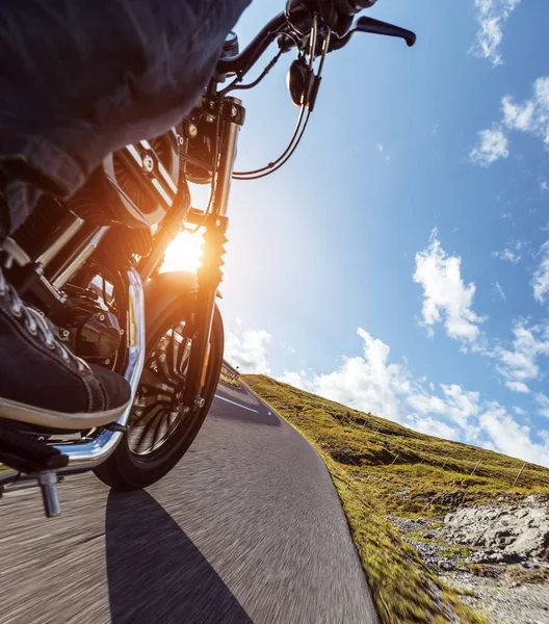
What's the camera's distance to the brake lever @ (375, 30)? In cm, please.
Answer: It's roughly 83.9cm from the lens.
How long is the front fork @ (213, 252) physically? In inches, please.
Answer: I'd guess 28.0in.
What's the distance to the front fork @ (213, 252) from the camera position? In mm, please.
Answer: The depth is 953mm.
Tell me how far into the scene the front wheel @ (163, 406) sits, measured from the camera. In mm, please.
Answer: Roughly 972mm from the viewpoint.
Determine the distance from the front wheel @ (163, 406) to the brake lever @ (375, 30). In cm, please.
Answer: 93.2cm
